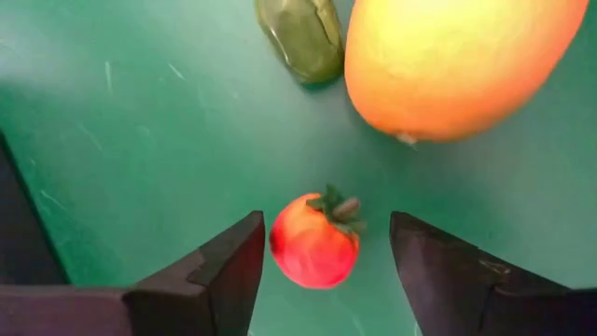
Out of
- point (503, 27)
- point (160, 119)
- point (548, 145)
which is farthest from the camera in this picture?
point (160, 119)

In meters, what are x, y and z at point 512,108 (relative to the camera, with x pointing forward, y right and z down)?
(0.073, 0.051, -0.015)

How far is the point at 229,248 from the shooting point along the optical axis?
7.6 centimetres

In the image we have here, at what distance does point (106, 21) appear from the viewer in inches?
5.29

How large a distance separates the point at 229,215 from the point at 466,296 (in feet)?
0.312

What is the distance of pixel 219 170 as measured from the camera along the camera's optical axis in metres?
0.131

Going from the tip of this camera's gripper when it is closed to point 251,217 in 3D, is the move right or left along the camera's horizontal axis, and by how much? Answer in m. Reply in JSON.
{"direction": "left", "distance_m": 0.027}

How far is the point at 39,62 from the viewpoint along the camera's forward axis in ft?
0.460

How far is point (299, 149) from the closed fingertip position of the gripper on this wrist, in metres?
0.034

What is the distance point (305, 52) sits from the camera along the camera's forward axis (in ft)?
0.336

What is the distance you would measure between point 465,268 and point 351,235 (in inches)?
1.52

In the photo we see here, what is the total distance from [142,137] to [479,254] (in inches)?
5.32

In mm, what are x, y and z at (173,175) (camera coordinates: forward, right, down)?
(134, -57, 2)

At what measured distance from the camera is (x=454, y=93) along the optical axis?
7.0 cm

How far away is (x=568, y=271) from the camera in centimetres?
11.6

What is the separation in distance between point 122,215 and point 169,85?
0.208 feet

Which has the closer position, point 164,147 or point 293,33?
point 293,33

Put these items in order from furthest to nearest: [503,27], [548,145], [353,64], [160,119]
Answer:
1. [160,119]
2. [548,145]
3. [353,64]
4. [503,27]

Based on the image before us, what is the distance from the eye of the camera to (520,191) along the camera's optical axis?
4.55 inches

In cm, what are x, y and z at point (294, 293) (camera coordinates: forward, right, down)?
(13.0, -0.3, 5.3)

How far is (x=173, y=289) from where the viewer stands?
0.056 meters

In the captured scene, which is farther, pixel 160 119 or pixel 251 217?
pixel 160 119

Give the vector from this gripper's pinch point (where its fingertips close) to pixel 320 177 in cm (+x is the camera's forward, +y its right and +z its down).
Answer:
(1.6, -0.2, -1.6)

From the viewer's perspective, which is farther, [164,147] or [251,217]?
[164,147]

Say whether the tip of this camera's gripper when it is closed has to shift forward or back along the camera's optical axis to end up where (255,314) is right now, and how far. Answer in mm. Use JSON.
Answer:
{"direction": "forward", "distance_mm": 24}

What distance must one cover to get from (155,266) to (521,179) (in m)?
0.159

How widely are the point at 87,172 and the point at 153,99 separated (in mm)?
48
